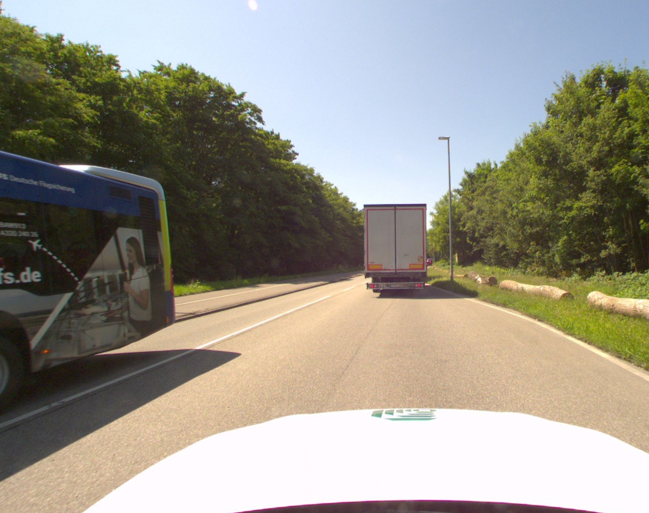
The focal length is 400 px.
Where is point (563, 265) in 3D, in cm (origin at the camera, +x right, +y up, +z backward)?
(1445, -55, -2192)

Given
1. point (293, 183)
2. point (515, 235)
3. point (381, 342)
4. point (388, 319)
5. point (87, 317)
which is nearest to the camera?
point (87, 317)

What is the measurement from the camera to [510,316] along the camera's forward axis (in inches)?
373

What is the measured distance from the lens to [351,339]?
304 inches

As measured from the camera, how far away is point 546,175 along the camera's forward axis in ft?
62.4

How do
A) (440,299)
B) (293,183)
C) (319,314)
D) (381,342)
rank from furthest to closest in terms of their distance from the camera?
1. (293,183)
2. (440,299)
3. (319,314)
4. (381,342)

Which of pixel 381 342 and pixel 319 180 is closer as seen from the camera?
pixel 381 342

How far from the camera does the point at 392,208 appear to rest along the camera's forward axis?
15650 mm

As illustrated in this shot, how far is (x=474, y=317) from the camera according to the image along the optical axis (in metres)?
9.80

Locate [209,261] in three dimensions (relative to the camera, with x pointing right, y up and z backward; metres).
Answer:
(-8.61, -0.41, -33.87)

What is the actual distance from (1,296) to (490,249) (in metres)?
41.4

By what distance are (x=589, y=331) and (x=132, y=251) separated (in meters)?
7.90

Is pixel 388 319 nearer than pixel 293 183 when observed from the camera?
Yes

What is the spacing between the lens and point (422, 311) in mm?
11383

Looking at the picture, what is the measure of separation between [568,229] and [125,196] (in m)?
19.0

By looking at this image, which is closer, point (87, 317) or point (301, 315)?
point (87, 317)

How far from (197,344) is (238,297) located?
11865 mm

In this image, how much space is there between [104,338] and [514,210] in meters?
26.1

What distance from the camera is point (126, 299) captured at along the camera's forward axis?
690cm

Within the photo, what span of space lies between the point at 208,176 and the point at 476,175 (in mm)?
34006

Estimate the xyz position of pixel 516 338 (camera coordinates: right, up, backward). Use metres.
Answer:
(3.56, -1.50, -6.83)

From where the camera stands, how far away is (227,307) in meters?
16.2

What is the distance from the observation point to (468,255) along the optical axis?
54.8 meters
